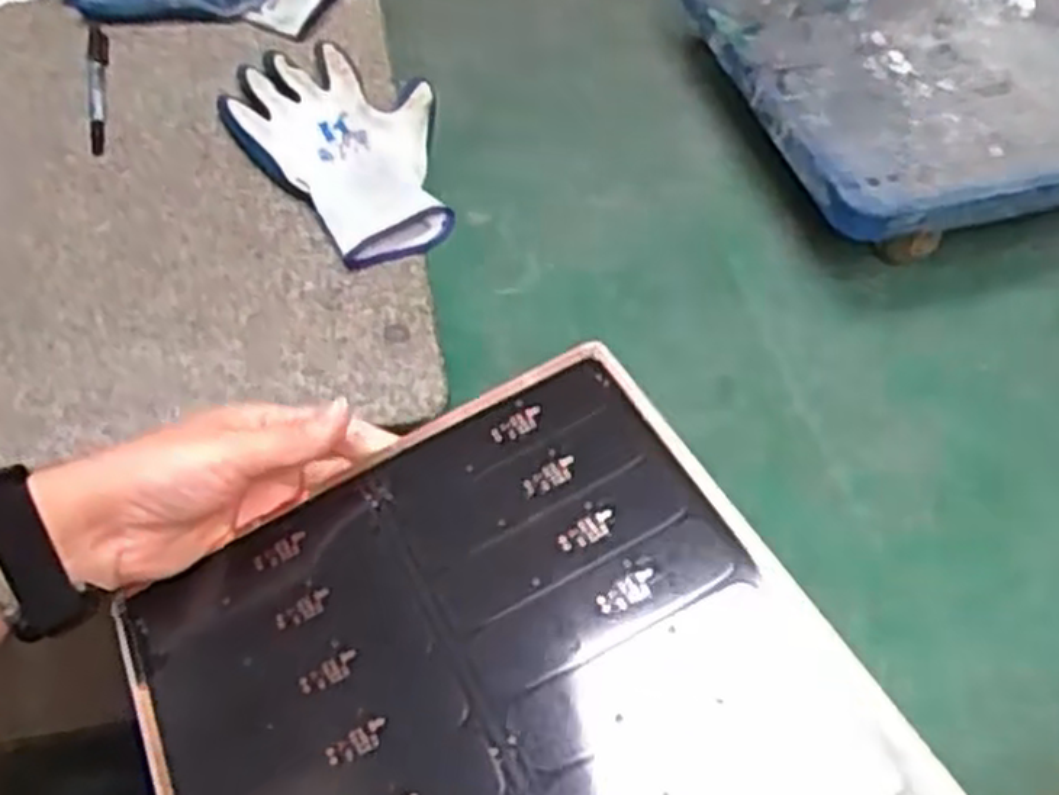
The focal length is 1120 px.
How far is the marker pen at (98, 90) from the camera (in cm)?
82.6
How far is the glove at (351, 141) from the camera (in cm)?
78.4
